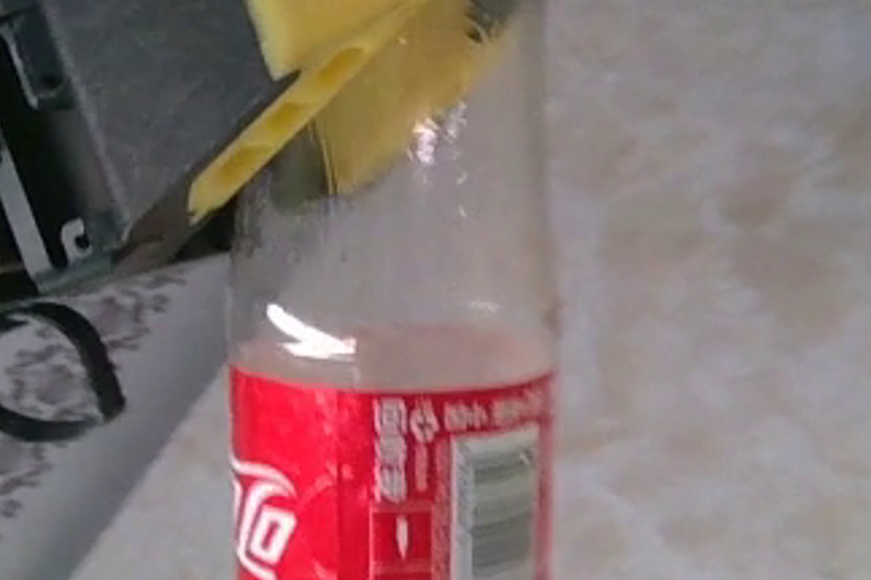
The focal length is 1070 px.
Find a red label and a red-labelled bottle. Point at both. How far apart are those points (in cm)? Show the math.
Red label: at (389, 511), depth ≈ 18.5 cm
Red-labelled bottle: at (389, 254), depth ≈ 18.6 cm
Difference across the image ≈ 4.5 cm
Depth difference = 18.6 - 18.5 = 0.1 cm
Total distance = √(difference across the image² + depth difference²) = √(4.5² + 0.1²) = 4.5 cm
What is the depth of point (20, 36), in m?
0.16
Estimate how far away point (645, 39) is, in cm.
67.1
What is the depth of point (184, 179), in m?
0.16
